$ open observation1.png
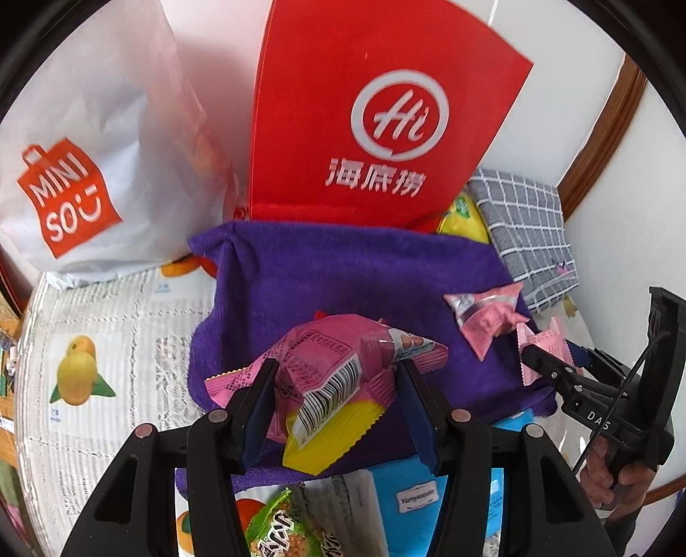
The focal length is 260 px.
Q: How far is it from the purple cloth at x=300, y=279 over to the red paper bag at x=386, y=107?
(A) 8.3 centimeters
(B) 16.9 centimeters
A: (B)
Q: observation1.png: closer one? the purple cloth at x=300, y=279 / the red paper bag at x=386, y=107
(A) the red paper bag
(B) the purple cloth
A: (A)
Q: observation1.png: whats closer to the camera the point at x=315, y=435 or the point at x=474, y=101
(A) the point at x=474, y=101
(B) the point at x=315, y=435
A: (B)
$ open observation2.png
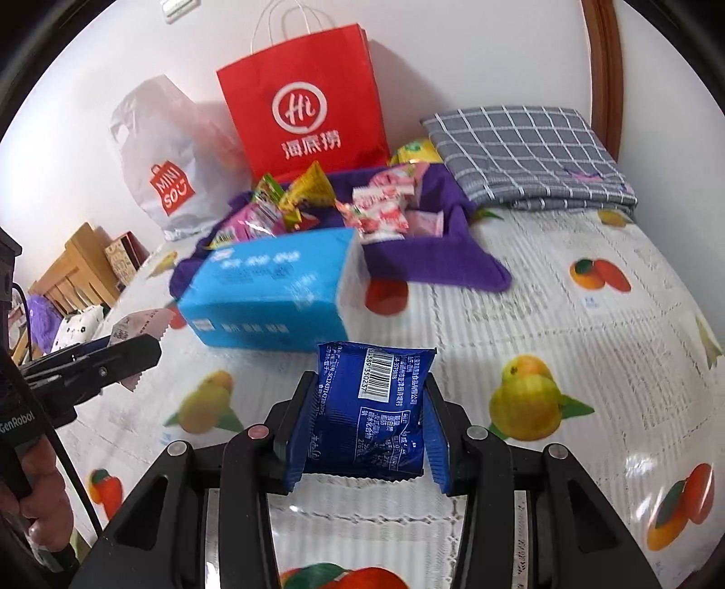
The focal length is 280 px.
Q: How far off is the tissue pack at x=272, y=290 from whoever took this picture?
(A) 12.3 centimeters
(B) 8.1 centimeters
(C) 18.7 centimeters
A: (C)
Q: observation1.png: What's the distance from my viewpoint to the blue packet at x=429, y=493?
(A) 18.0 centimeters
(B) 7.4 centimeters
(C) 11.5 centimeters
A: (C)
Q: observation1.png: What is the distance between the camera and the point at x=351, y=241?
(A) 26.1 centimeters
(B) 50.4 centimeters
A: (A)
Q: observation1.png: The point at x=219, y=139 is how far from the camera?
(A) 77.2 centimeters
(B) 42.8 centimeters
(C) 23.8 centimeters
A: (C)
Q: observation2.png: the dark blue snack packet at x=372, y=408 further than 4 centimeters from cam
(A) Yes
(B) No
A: (A)
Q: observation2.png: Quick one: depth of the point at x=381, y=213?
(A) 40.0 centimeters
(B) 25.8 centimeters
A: (B)
